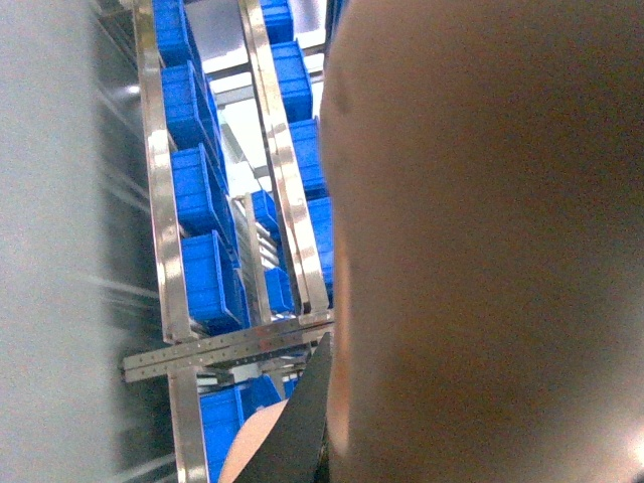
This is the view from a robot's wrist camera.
What's the distance to point x=351, y=149 from the camera position in centimeters? Reply in plain English.
The depth of point x=351, y=149 is 4.8 centimeters.
How long would a straight line from point x=376, y=169 to point x=396, y=368 be in centimeters? Reply in plain English.
The 3D distance between point x=376, y=169 and point x=396, y=368 comes to 2.3 centimeters.
Checking: how far is point x=393, y=125 from my camera right now in centimeters? Reply in plain English.
The camera depth at point x=393, y=125 is 4.4 centimeters.
What's the z-distance of point x=376, y=169 from the camera in centimeters? Reply in plain English.
The image puts point x=376, y=169 at a depth of 4.5 centimeters.
How far from the camera would you say point x=506, y=21 is in centimeters? Reply in plain English.
The z-distance from the camera to point x=506, y=21 is 3.8 centimeters.
How far is point x=400, y=331 from point x=351, y=149 in centimeters? Reply in plain English.
A string stretched from point x=400, y=331 to point x=351, y=149 would measure 2.2 centimeters.
